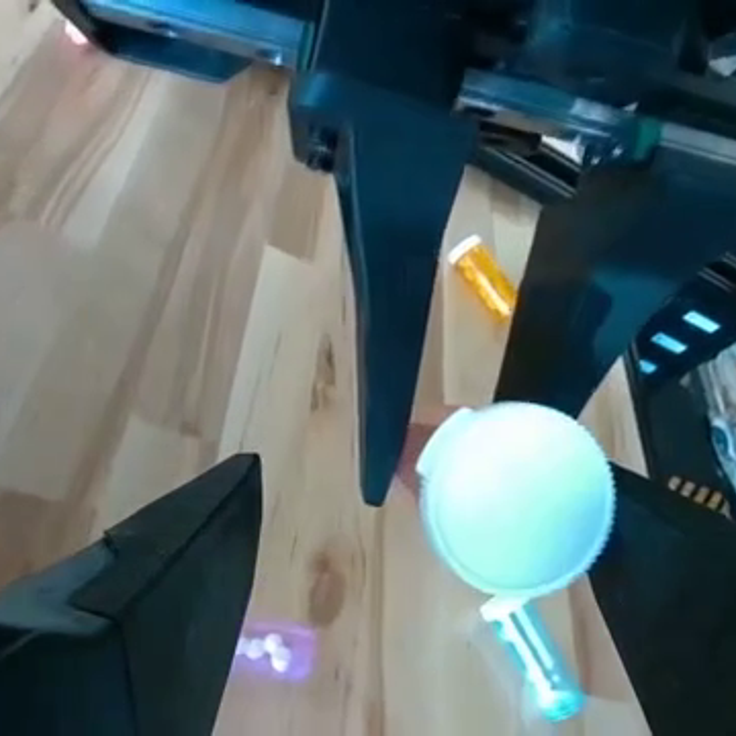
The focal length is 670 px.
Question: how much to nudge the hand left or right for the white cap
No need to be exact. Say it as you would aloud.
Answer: Right: one centimetre

